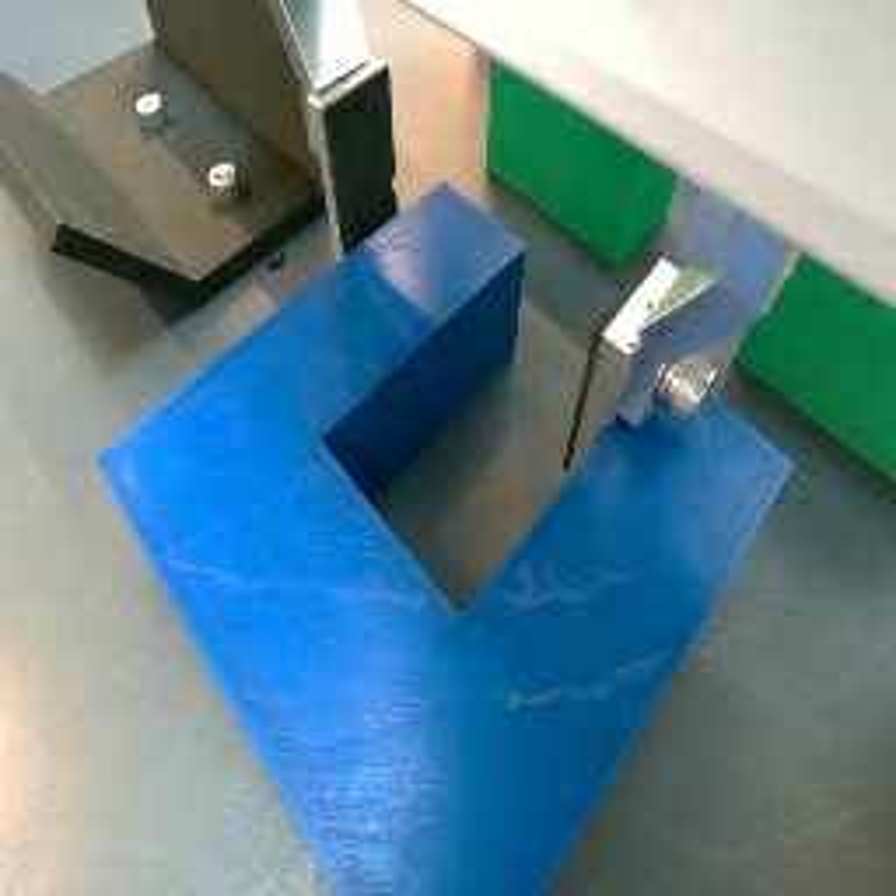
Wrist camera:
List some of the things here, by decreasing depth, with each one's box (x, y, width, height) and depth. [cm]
- black metal bracket: [0, 0, 396, 304]; 19.4 cm
- green block: [486, 63, 190, 203]; 17.0 cm
- green block: [738, 259, 158, 221]; 13.9 cm
- blue U-shaped block: [102, 186, 686, 710]; 8.6 cm

